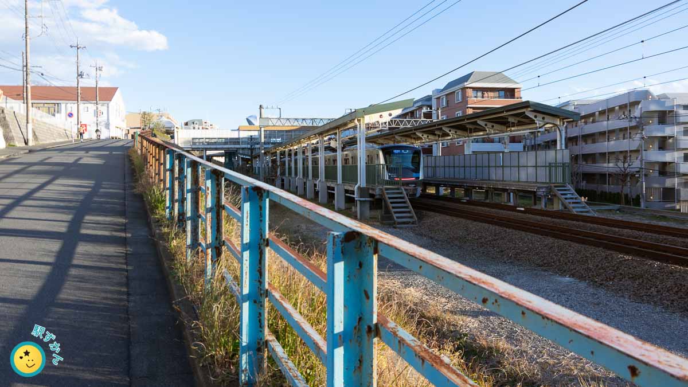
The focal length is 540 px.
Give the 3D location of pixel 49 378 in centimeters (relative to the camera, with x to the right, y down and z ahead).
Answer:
(-198, 124, 361)

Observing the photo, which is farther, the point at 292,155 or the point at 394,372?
the point at 292,155

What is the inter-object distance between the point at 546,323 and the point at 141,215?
30.5ft

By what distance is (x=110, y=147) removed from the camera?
1410 inches

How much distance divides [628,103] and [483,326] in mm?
41178

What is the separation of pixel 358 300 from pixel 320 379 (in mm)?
1299

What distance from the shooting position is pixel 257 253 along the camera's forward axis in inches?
135

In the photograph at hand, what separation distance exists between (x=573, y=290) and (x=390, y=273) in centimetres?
366

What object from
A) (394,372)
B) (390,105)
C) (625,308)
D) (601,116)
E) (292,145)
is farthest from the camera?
(601,116)

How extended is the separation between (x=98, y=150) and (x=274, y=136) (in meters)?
47.3

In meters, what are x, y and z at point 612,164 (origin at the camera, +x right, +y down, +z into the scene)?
(22.05, -2.36, 44.31)

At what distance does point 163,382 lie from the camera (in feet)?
12.0

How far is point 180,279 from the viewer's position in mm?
5473

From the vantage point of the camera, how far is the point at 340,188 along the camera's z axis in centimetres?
2597

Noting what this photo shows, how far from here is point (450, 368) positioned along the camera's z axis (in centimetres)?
164

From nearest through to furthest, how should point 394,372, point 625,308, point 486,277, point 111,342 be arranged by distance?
point 486,277 < point 394,372 < point 111,342 < point 625,308

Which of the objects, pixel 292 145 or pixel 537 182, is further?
pixel 292 145

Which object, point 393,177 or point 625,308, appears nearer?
point 625,308

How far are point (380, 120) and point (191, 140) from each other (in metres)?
55.1

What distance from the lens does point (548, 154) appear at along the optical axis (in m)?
22.3

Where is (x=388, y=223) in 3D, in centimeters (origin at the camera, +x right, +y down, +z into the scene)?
(170, 114, 2056)

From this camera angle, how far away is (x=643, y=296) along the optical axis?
975cm

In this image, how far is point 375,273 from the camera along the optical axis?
1998 millimetres
